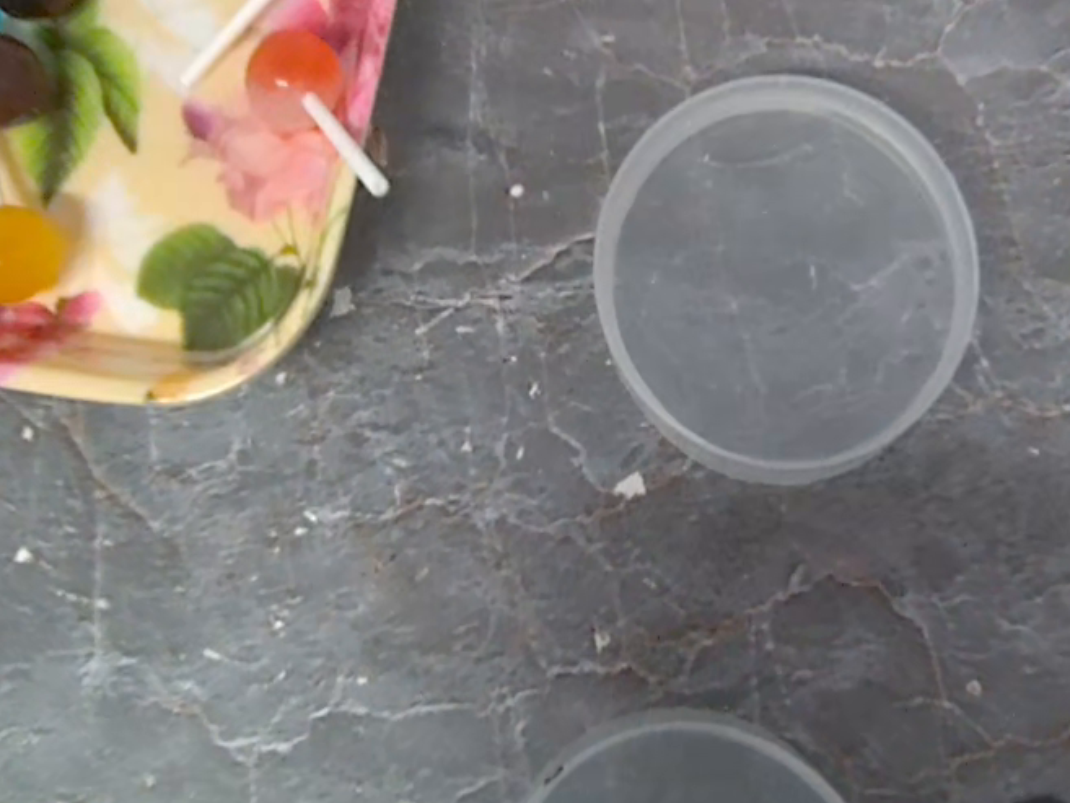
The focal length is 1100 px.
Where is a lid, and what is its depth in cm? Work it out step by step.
Position in the image: (789, 251)
Opposite edges: (665, 116), (901, 431)
Span in pixels = sqrt((901 - 665)^2 + (431 - 116)^2) = 394 px
Physical span: about 5.6 cm
Distance from the camera = focal length * physical span / span in pixels = 1100 * 5.6 / 394 = 15.6 cm
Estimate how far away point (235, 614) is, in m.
0.162
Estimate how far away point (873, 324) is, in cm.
16.2
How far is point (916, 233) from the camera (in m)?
0.164
